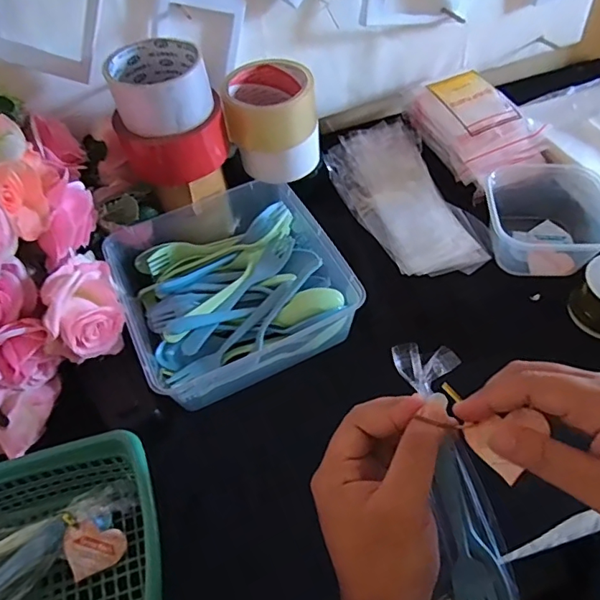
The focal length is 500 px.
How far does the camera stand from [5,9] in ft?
1.47

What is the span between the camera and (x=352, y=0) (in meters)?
0.55

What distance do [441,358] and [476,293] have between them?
246 mm

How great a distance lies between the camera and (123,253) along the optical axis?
527 mm

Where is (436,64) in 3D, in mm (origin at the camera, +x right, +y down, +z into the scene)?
(179, -307, 655)

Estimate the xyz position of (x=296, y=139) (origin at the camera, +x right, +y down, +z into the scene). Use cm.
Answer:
(-0.4, -16.9, 52.9)

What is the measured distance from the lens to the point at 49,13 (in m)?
0.47

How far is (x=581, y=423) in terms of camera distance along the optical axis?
26.0 cm

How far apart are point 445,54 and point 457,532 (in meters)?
0.58

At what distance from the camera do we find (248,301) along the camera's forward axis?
0.48 metres

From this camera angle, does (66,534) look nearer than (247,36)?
Yes

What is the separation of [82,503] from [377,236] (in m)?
0.39

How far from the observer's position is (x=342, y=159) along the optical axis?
24.13 inches

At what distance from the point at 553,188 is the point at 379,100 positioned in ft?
0.81

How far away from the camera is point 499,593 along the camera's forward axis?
12.35 inches

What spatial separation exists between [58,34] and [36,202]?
17.9 cm

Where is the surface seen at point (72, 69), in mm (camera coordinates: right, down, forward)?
(-223, -225, 489)

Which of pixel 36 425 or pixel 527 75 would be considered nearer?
pixel 36 425

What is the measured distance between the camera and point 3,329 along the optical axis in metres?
0.41

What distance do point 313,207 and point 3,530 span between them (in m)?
0.42

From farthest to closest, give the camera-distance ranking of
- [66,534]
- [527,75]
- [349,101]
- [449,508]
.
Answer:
[527,75]
[349,101]
[66,534]
[449,508]

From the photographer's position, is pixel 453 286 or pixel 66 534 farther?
pixel 453 286

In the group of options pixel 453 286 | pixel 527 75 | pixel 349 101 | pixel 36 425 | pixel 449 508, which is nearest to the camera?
pixel 449 508
